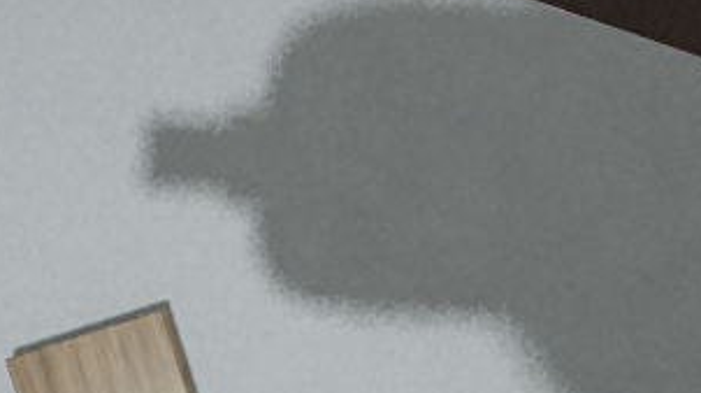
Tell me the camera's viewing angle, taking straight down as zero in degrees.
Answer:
3
